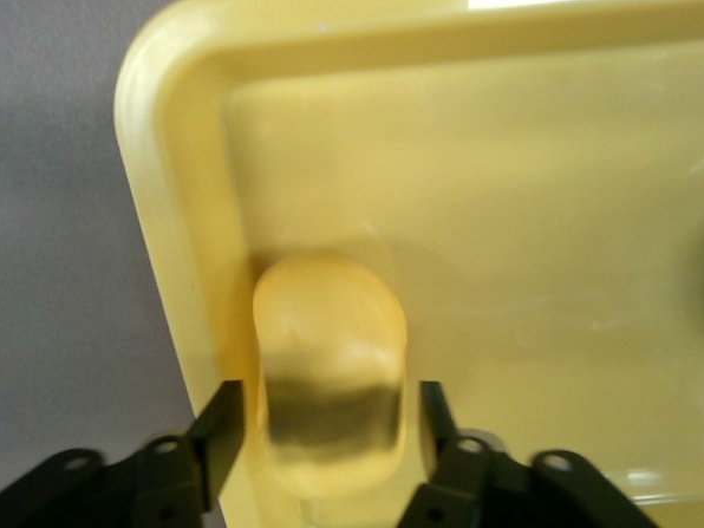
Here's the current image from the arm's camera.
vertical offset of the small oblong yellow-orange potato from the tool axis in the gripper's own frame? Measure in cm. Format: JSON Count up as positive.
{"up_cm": 3}
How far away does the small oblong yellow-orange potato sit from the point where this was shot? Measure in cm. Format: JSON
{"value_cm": 15}
